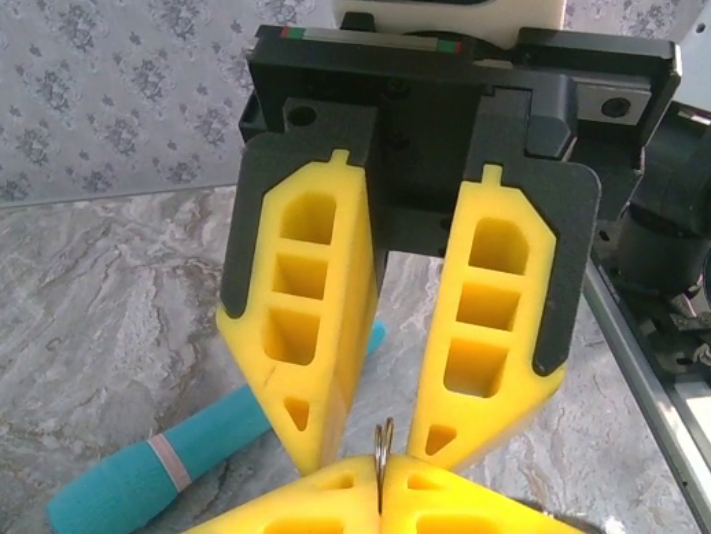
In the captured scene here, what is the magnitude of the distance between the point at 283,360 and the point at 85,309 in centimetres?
43.0

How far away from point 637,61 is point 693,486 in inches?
11.17

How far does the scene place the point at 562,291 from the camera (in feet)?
0.322

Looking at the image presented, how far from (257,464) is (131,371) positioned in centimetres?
14.1

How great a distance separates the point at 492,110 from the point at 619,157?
4.5 cm

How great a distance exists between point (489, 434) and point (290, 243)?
52mm

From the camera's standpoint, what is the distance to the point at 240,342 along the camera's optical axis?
105 millimetres

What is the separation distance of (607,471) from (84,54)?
66.1 centimetres

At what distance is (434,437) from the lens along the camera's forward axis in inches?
3.89

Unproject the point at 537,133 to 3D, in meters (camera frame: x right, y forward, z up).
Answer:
(0.036, 0.106, 0.026)

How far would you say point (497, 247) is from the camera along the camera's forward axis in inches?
4.29

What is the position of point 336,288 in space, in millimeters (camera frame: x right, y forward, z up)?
(-4, 105, -4)

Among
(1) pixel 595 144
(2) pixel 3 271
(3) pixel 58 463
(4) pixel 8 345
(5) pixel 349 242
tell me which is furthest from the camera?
(2) pixel 3 271

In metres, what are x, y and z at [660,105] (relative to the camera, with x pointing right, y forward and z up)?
(0.069, 0.120, 0.037)

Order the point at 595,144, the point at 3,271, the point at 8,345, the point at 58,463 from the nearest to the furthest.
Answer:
the point at 595,144 < the point at 58,463 < the point at 8,345 < the point at 3,271

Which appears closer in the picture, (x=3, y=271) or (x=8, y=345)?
(x=8, y=345)

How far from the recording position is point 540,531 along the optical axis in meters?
0.063

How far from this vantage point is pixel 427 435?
9.8 centimetres

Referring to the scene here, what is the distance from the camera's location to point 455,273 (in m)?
0.101

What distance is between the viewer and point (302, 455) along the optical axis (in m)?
0.100

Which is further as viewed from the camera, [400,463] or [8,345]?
[8,345]

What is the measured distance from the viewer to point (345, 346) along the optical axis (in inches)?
4.41
